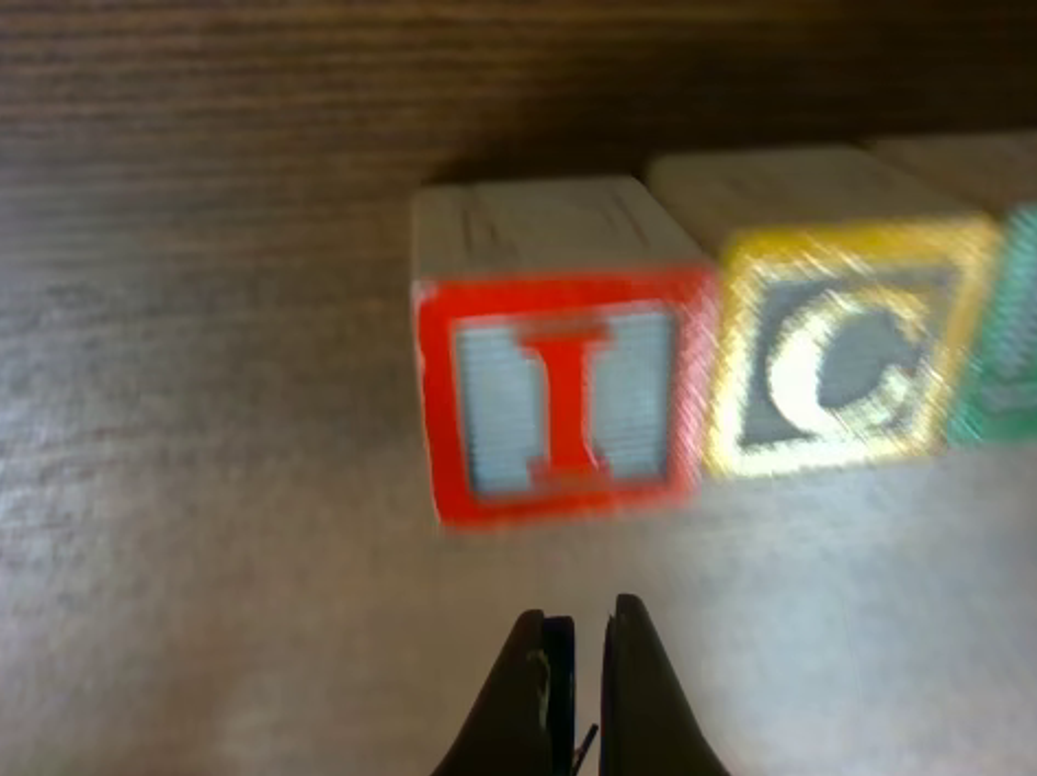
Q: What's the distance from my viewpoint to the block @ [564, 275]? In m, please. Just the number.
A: 0.06
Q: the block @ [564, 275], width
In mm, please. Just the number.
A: 29
